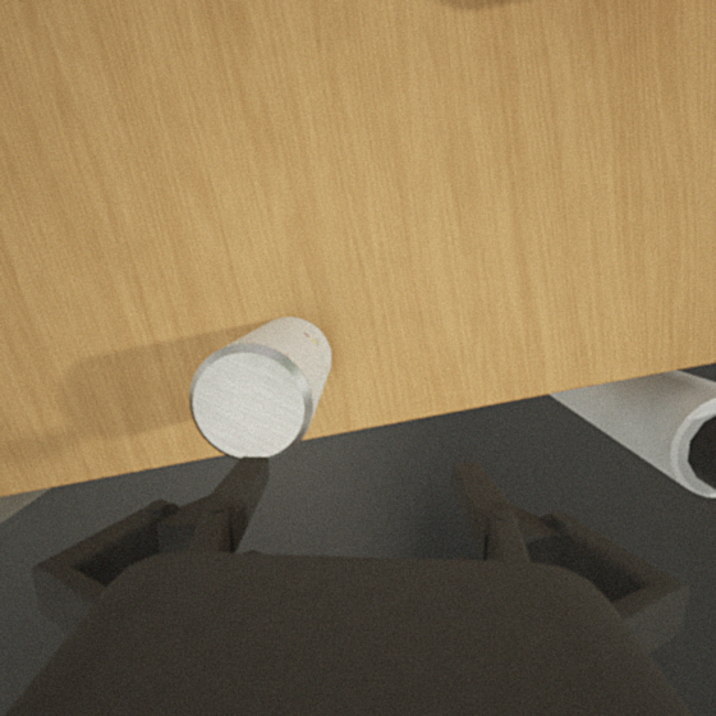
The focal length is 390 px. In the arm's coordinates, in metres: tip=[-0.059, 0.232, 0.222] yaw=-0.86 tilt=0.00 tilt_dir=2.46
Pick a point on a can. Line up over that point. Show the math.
Can: pixel (261, 389)
Going straight down, the gripper lands at: (363, 354)
Error right in the image ≈ -0.052 m
Error up in the image ≈ 0.007 m, ignoring height (the point only appears below the landing spot because of the viewpoint)
Image right, in the arm's axes = (cos(yaw), sin(yaw)) = (cos(-0.86), sin(-0.86)) = (0.652, -0.758)
Image up, in the arm's axes = (-sin(yaw), cos(yaw)) = (0.758, 0.652)
Move = error right · image right + error up · image up = -0.052 · (0.652, -0.758) + 0.007 · (0.758, 0.652) = (-0.029, 0.044) m
New position = tip + move = (-0.059, 0.232) + (-0.029, 0.044) = (-0.088, 0.276) m
Distance to move = √((-0.029)² + 0.044²) = 0.053 m
Already lined up (within 0.02 m)? 0.053 ≥ 0.02, so no
